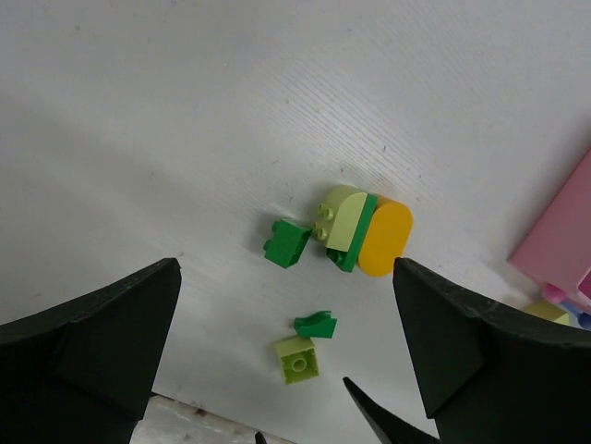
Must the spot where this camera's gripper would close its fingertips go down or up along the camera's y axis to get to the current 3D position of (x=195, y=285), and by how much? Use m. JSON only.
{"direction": "down", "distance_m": 0.030}

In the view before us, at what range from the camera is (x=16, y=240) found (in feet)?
0.791

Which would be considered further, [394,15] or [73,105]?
[394,15]

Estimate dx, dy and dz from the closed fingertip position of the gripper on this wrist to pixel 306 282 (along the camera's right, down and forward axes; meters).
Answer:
(0.013, 0.032, 0.163)

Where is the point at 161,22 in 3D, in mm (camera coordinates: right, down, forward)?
(-88, -131, 230)

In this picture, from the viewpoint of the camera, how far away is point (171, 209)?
0.866 feet

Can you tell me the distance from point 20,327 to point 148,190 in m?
0.188

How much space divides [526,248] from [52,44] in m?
0.428

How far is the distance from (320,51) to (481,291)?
0.284 metres

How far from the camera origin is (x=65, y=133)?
23.2 cm

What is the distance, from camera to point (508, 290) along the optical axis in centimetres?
38.4

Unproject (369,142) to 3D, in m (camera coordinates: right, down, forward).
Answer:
(0.058, -0.068, 0.293)

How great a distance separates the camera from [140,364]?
0.116 metres

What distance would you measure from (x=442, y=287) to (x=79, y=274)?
0.827 feet

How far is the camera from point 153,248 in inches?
10.57

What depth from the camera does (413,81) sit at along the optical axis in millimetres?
289

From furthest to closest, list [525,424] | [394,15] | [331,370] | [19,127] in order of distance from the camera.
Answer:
1. [331,370]
2. [394,15]
3. [19,127]
4. [525,424]

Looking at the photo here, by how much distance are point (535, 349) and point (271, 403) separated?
320 mm

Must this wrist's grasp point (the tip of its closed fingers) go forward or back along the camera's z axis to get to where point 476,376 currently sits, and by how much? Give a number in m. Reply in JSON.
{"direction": "back", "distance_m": 0.068}

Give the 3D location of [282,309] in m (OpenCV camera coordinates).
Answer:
(-0.014, 0.071, 0.314)

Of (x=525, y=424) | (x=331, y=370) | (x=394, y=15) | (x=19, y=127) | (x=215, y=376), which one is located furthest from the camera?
(x=331, y=370)

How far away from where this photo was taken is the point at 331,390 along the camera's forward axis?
1.162 ft

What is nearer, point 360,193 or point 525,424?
point 525,424

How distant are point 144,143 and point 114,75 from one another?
0.046m

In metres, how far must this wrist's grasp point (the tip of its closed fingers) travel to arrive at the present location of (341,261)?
0.141

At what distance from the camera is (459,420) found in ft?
0.299

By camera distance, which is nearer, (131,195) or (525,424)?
(525,424)
